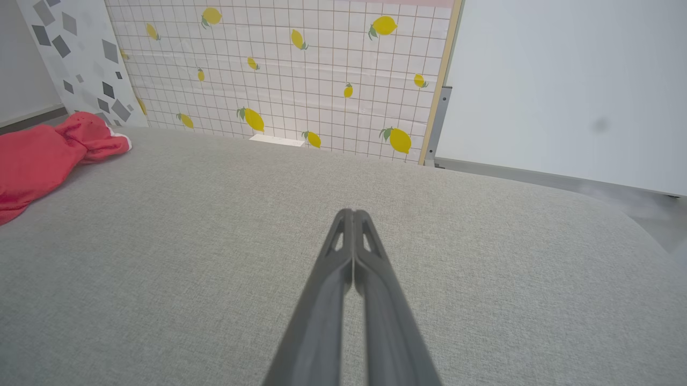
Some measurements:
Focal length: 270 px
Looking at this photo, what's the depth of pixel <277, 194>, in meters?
Roughly 0.372 meters
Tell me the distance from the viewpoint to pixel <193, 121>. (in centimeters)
Roughly 114.3 centimeters
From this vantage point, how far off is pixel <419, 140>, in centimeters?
Roughly 94.8 centimeters
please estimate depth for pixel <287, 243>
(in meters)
Roughly 0.302 meters
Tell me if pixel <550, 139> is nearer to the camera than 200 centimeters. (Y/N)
Y
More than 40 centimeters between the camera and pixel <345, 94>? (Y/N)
Y
